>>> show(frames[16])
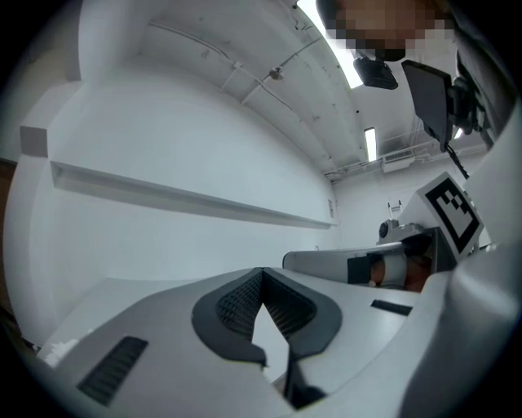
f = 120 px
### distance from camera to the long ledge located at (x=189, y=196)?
102 centimetres

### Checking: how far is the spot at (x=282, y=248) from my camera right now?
172 centimetres

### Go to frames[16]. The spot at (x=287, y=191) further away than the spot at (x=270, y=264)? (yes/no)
yes

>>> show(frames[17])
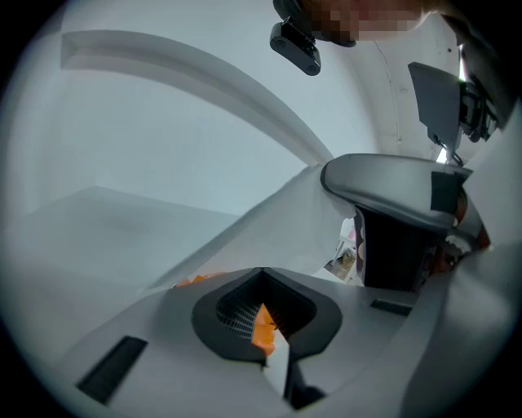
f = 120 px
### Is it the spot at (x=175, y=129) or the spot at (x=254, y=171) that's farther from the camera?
the spot at (x=254, y=171)

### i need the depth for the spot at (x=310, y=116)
70 centimetres

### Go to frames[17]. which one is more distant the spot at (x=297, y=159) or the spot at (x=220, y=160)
the spot at (x=297, y=159)

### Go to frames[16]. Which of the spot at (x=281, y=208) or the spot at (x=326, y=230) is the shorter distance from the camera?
the spot at (x=281, y=208)

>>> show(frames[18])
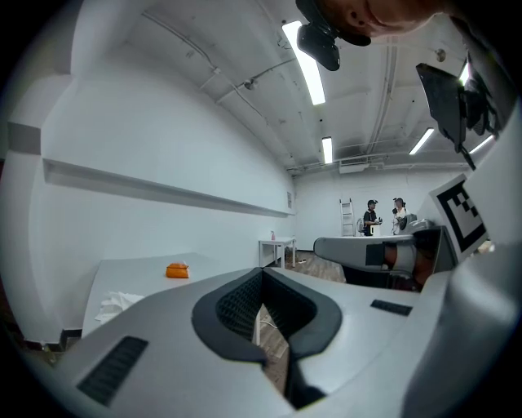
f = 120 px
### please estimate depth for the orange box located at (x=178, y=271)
64 centimetres

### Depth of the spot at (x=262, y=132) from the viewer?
240 centimetres

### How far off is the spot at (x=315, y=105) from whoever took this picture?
186 centimetres

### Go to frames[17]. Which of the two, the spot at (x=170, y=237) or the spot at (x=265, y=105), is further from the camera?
the spot at (x=265, y=105)

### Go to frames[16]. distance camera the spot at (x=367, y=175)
296 centimetres

